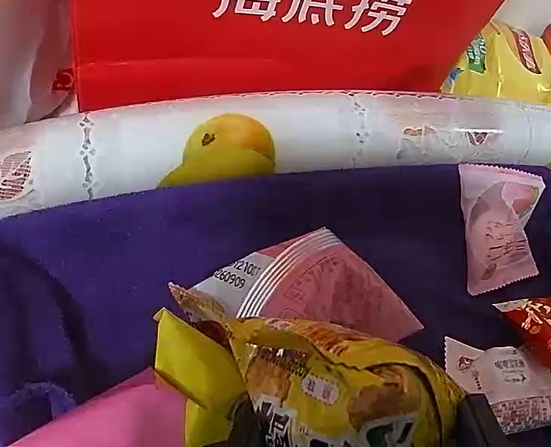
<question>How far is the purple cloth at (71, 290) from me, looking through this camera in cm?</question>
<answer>18.4</answer>
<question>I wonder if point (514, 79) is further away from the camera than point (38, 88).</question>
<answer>Yes.</answer>
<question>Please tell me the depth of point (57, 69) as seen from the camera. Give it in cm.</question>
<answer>24.2</answer>
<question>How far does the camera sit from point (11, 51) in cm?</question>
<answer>19.3</answer>
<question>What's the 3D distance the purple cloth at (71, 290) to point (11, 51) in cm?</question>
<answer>12.2</answer>
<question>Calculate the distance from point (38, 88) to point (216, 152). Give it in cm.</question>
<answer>12.2</answer>
